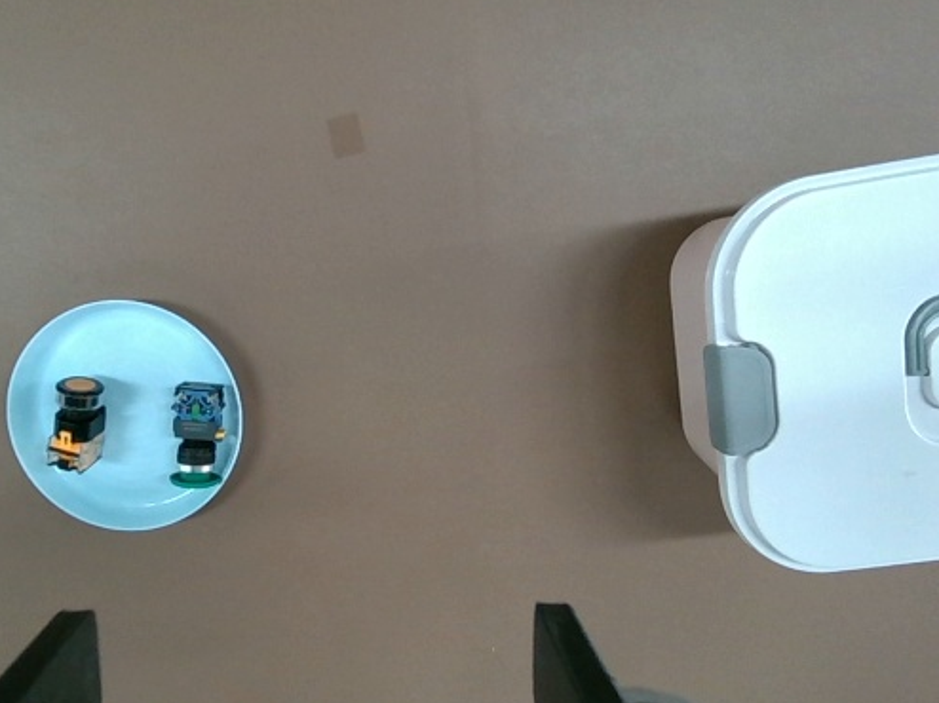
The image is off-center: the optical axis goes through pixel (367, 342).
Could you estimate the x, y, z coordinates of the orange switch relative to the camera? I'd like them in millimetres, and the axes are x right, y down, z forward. (-219, 60, 552)
